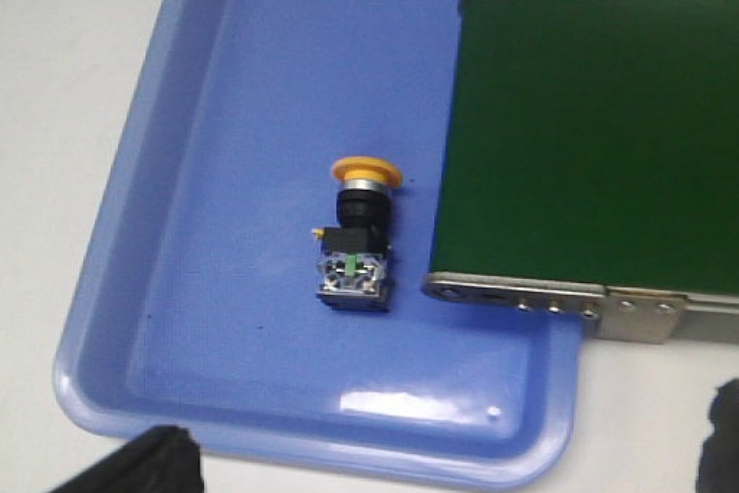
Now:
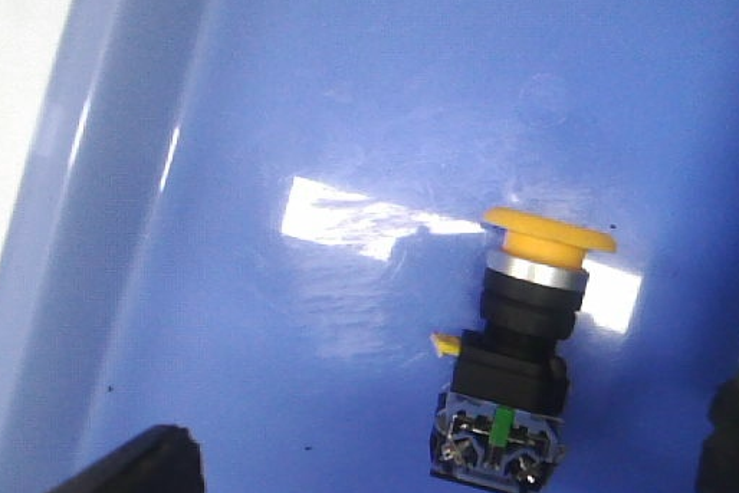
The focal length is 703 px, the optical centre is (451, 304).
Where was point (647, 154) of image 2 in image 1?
[426, 138]
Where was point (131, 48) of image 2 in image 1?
[155, 137]
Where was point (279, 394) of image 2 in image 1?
[242, 301]
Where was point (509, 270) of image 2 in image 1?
[346, 187]
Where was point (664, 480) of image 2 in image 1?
[468, 301]
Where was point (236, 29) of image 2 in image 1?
[210, 130]
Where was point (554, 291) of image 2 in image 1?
[368, 190]
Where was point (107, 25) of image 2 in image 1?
[143, 126]
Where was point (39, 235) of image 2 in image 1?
[110, 224]
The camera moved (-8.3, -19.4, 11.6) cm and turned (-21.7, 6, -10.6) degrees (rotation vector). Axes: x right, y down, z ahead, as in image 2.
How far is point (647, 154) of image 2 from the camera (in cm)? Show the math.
In image 1: (426, 138)
Lens distortion: small
Without the rotation = (426, 138) rotated by (21.7, -6, 10.6) degrees = (405, -199)
Disparity in y = -199 - 154 = -353 px
Pixels from centre = -199 - 304 = -503 px
Depth = (focal length * move down - pixels from centre * move ahead) / disparity = (703 * (-19.4) - (-503) * 11.6) / (-353) = (-13638.2 - (-5834.8)) / (-353) = -7803.4 / (-353) = 22.1 cm
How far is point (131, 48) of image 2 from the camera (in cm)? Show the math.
In image 1: (155, 137)
Lens distortion: small
Without the rotation = (155, 137) rotated by (21.7, -6, 10.6) degrees = (63, -290)
Disparity in y = -290 - 48 = -338 px
Pixels from centre = -290 - 304 = -594 px
Depth = (focal length * move down - pixels from centre * move ahead) / disparity = (703 * (-19.4) - (-594) * 11.6) / (-338) = (-13638.2 - (-6890.4)) / (-338) = -6747.8 / (-338) = 20.0 cm
